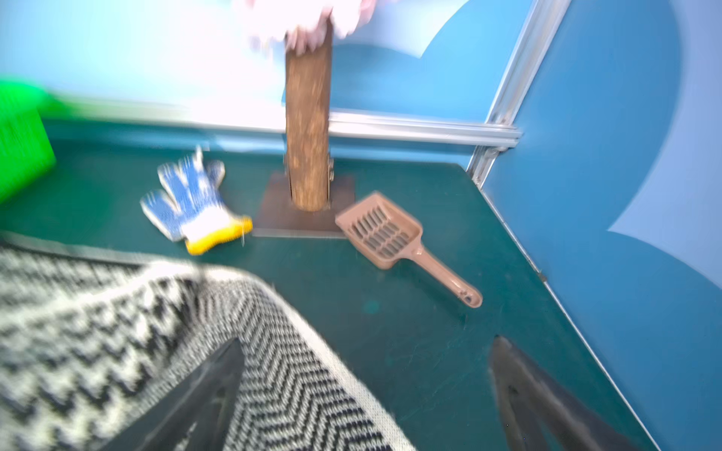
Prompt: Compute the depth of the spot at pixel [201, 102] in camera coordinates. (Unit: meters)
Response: Estimated at 0.434 meters.

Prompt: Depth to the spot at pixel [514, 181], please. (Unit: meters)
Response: Its depth is about 0.451 meters.

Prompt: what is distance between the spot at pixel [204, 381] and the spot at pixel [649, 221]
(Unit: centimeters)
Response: About 39.5 centimeters, straight-line.

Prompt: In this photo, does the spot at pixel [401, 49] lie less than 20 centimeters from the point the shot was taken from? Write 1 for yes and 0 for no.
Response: 0

